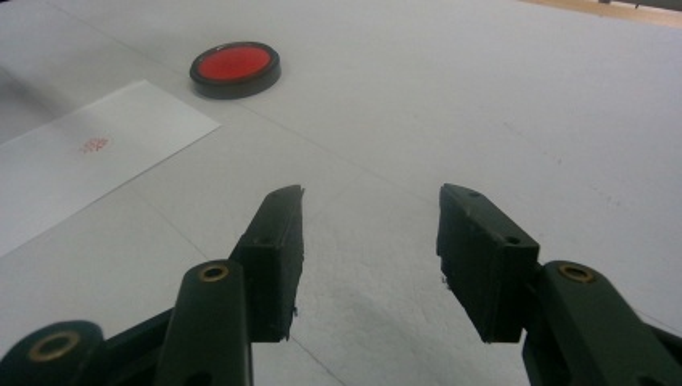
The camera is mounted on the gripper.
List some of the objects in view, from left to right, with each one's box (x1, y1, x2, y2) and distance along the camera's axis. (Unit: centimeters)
white paper sheet: [0, 80, 219, 256]; 21.0 cm
red and black button: [190, 42, 281, 100]; 26.1 cm

